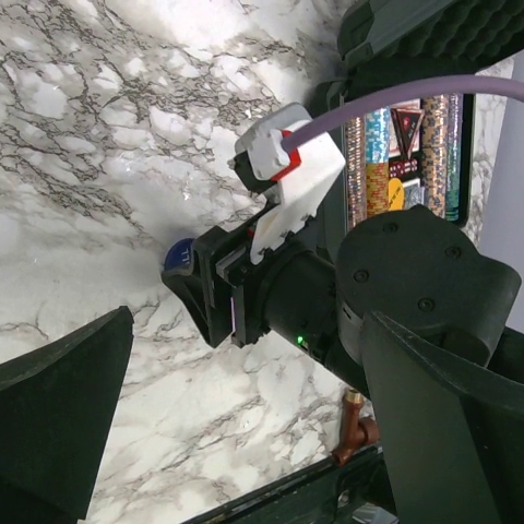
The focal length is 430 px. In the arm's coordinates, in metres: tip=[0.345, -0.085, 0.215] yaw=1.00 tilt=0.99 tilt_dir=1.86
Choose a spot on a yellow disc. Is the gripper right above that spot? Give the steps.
Yellow disc: pixel (395, 190)
Spot straight below the gripper: (47, 256)
Offset right in the picture ≈ 0.400 m
Offset up in the picture ≈ 0.041 m
Picture right, in the arm's axes = (cos(yaw), sin(yaw)) = (cos(1.00), sin(1.00)) = (0.540, 0.841)
Picture up, in the arm's axes = (-sin(yaw), cos(yaw)) = (-0.841, 0.540)
Move = offset right × picture right + offset up × picture up = 0.400 × (0.540, 0.841) + 0.041 × (-0.841, 0.540) = (0.182, 0.359) m
Target = tip + move = (0.345, -0.085) + (0.182, 0.359) = (0.527, 0.274) m
Distance to move = √(0.182² + 0.359²) = 0.402 m
Lined up (within 0.02 m)? 0.402 ≥ 0.02, so no
